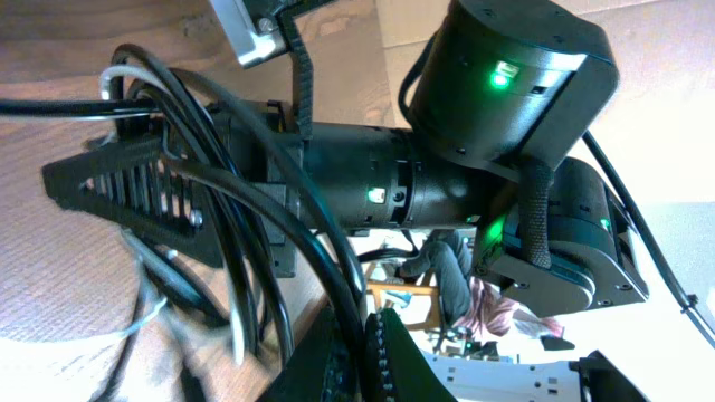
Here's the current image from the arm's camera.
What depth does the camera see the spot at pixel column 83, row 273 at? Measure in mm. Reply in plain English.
The camera sees the spot at pixel column 83, row 273 at a depth of 267 mm.
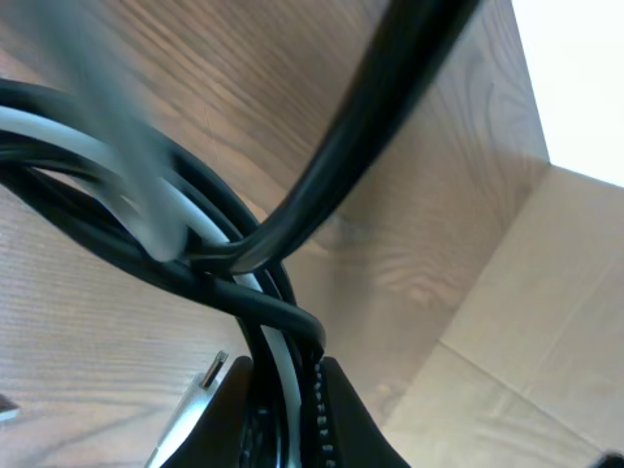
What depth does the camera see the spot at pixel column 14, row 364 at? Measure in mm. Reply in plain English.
The camera sees the spot at pixel column 14, row 364 at a depth of 257 mm.
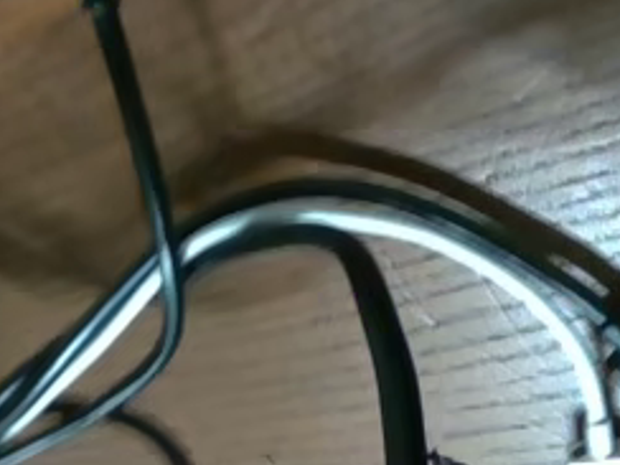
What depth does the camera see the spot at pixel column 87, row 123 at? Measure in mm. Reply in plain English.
The camera sees the spot at pixel column 87, row 123 at a depth of 175 mm.
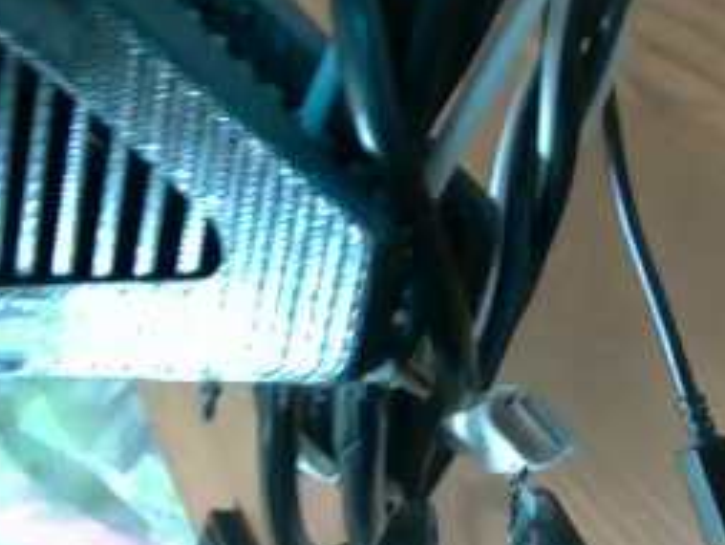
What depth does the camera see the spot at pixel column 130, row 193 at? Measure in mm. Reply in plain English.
The camera sees the spot at pixel column 130, row 193 at a depth of 87 mm.
